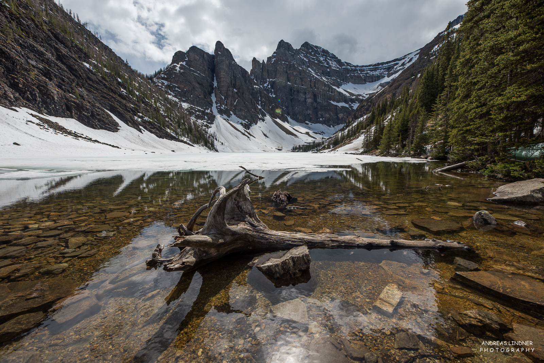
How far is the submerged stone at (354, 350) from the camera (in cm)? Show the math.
Opposite edges: (342, 343), (368, 352)
True size ≈ 31.7 cm
Size in pixels = √((368 - 342)² + (352 - 343)²) = 28 px
Focal length ≈ 200 px
Depth = focal length · true size / size in pixels = 200 · 31.7 / 28 = 226.4 cm
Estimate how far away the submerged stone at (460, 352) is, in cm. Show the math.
Opposite edges: (451, 351), (473, 351)
True size ≈ 24.2 cm
Size in pixels = 473 - 451 = 22 px
Depth = focal length · true size / size in pixels = 200 · 24.2 / 22 = 220.0 cm
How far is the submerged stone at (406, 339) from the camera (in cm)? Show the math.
Opposite edges: (395, 340), (419, 340)
True size ≈ 29.2 cm
Size in pixels = 419 - 395 = 24 px
Depth = focal length · true size / size in pixels = 200 · 29.2 / 24 = 243.3 cm
